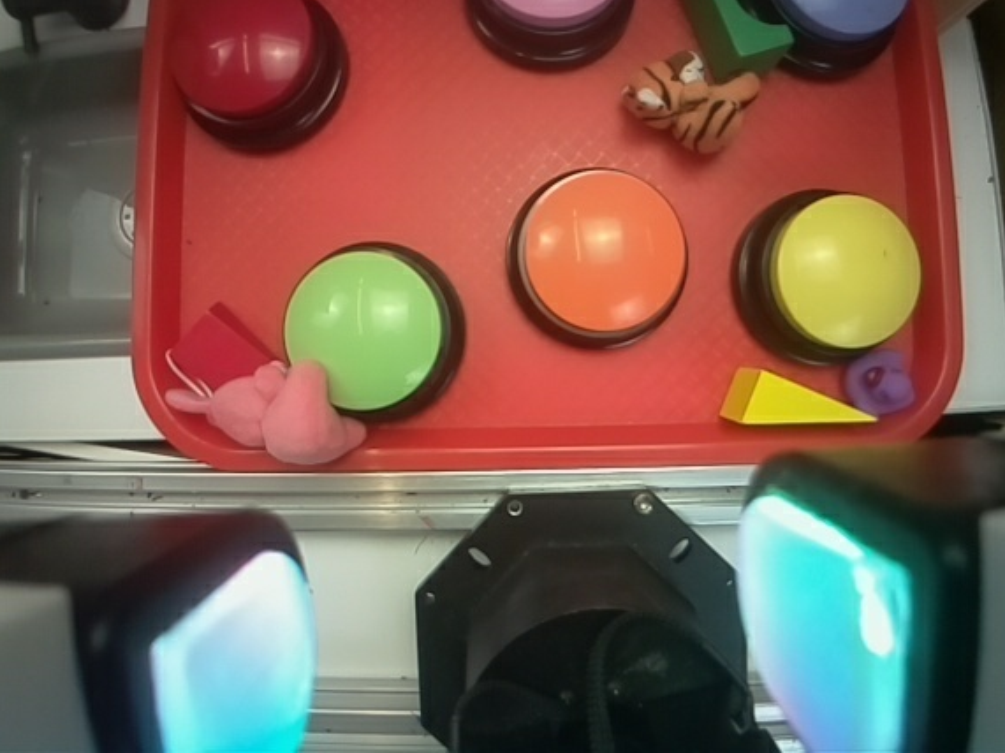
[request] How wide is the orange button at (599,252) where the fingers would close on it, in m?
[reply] 0.082 m
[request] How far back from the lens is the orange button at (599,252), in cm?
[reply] 26.8 cm
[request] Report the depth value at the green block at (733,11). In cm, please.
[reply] 26.8 cm
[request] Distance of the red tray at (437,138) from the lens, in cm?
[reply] 29.6 cm
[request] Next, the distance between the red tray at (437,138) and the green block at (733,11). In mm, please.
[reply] 156 mm
